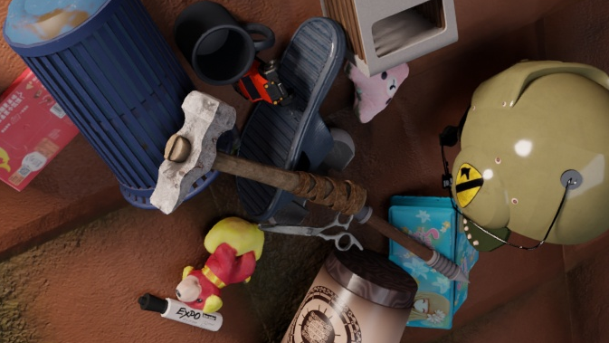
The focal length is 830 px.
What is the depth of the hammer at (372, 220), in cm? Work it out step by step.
Edge pixels: (263, 227), (466, 282)
Actual span parallel to the image plane ≈ 28.4 cm
Apparent span = √((466 - 263)² + (282 - 227)²) = 210 px
Distance = focal length · actual span / apparent span = 830 · 28.4 / 210 = 112.2 cm
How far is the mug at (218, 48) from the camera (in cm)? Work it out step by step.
Edge pixels: (184, 8), (248, 70)
Actual span parallel to the image plane ≈ 9.9 cm
Apparent span = √((248 - 184)² + (70 - 8)²) = 89 px
Distance = focal length · actual span / apparent span = 830 · 9.9 / 89 = 92.3 cm
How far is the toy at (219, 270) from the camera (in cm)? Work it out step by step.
Edge pixels: (250, 222), (193, 308)
Actual span parallel to the image plane ≈ 13.5 cm
Apparent span = √((250 - 193)² + (308 - 222)²) = 103 px
Distance = focal length · actual span / apparent span = 830 · 13.5 / 103 = 108.8 cm
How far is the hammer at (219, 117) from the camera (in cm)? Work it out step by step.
Edge pixels: (171, 136), (360, 212)
Actual span parallel to the image plane ≈ 22.5 cm
Apparent span = √((360 - 171)² + (212 - 136)²) = 204 px
Distance = focal length · actual span / apparent span = 830 · 22.5 / 204 = 91.5 cm
